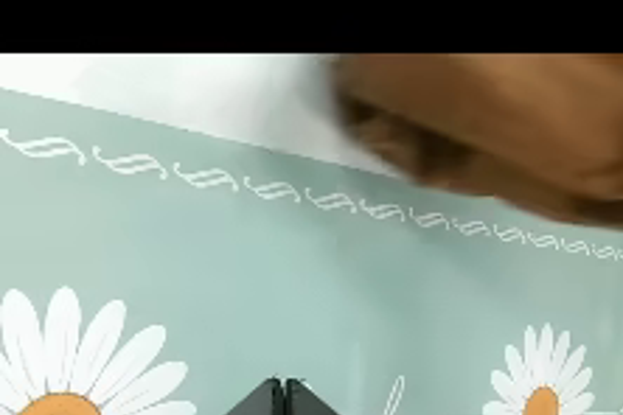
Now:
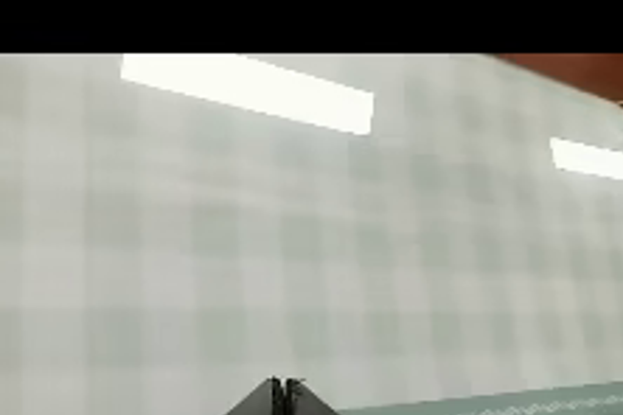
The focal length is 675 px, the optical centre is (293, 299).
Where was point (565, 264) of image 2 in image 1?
out of view
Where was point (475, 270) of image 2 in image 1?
out of view
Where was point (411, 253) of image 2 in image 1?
out of view
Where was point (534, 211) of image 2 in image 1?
out of view
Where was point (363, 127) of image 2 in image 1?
out of view
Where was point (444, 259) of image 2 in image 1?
out of view
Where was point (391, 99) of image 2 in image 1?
out of view
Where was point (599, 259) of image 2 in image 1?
out of view
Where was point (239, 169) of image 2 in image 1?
out of view
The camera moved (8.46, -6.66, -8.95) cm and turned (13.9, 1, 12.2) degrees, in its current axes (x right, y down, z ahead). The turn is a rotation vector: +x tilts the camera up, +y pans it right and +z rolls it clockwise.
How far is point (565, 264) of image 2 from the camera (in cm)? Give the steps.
Match in image 1: out of view, so can't triangulate
Estimated depth ≈ 72.4 cm
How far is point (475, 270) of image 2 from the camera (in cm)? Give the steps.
Match in image 1: out of view, so can't triangulate
Estimated depth ≈ 63.7 cm
